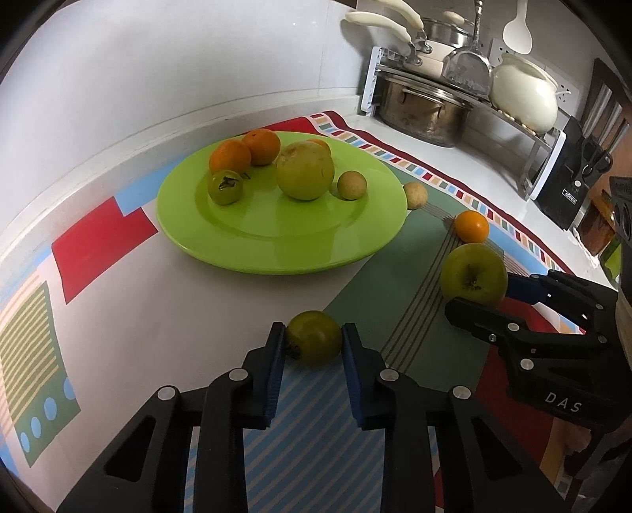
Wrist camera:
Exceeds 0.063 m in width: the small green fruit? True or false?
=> False.
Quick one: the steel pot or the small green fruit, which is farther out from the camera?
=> The steel pot, I'd say.
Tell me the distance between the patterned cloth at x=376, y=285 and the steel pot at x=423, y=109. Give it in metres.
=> About 0.390 m.
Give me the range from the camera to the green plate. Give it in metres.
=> Looks like 0.141 m.
